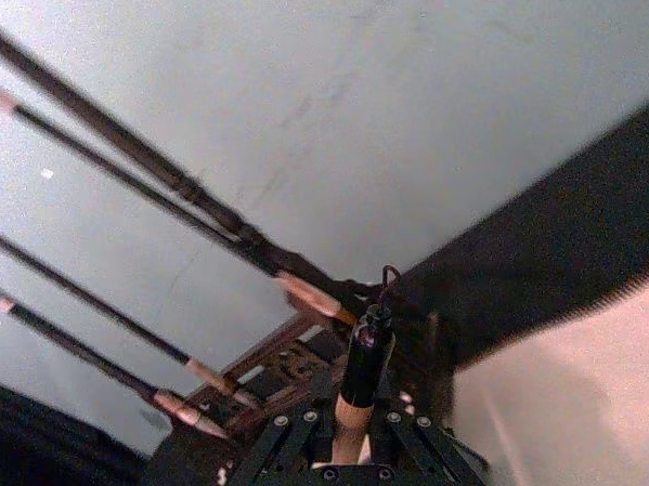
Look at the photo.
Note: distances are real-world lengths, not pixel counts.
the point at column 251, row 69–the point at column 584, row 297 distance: 0.288 m
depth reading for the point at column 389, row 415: 0.138 m
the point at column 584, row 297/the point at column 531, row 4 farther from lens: the point at column 531, row 4
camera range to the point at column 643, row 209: 0.234 m
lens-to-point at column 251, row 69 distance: 0.345 m
